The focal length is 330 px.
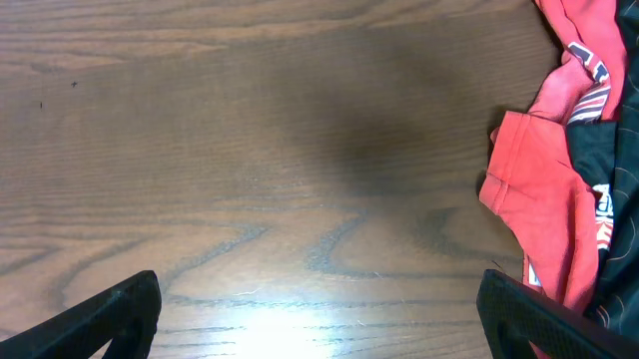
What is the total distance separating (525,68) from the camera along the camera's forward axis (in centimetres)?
29.0

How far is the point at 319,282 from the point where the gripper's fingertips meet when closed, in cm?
17.9

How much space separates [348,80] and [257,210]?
0.146 m

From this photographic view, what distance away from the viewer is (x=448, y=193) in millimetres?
273

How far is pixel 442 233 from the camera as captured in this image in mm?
267

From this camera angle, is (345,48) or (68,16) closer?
(345,48)

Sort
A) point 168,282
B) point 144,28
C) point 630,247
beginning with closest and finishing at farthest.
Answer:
point 630,247 < point 168,282 < point 144,28

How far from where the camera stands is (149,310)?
0.090 meters

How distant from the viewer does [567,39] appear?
26.5 cm

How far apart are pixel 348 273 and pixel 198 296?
0.421ft

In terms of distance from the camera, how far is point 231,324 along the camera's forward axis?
10.45 inches

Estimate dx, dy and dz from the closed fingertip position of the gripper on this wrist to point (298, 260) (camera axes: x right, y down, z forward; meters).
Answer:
(-0.015, 0.034, 0.177)

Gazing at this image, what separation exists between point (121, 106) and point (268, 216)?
0.605ft

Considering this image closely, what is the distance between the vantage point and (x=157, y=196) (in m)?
0.293

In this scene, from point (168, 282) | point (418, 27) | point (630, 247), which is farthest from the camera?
point (418, 27)

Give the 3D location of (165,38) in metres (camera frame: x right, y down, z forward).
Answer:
(-0.153, -0.142, 0.326)

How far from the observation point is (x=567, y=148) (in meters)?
0.249

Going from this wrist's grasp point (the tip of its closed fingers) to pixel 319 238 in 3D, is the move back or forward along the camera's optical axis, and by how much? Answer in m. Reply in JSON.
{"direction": "forward", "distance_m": 0.179}

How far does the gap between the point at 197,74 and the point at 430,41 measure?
0.226m

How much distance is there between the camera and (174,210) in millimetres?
289

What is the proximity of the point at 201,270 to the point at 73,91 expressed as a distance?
225 mm

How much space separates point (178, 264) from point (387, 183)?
0.194m

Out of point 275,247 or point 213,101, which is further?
point 213,101

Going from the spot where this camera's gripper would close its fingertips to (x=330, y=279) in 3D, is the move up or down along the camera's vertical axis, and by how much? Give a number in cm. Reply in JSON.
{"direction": "down", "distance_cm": 4.9}

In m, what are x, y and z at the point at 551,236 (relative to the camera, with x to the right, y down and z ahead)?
(0.179, 0.045, 0.244)

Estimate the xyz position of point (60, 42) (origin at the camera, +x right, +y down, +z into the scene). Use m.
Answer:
(-0.267, -0.141, 0.334)
